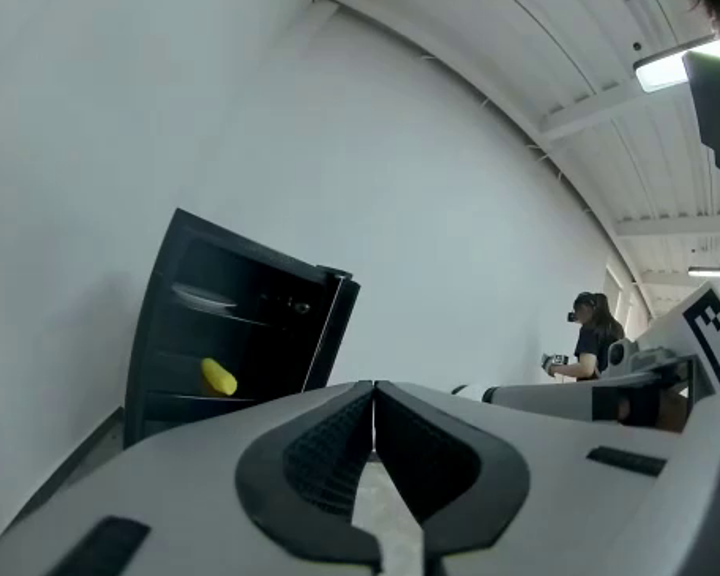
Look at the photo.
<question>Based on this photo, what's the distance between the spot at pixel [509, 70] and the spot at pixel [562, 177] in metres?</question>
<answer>1.21m</answer>
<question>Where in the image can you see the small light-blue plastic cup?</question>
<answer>can't see any small light-blue plastic cup</answer>
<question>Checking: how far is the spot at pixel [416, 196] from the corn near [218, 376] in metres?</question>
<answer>1.23m</answer>
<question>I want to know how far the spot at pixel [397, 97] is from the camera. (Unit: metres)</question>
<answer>1.17m</answer>
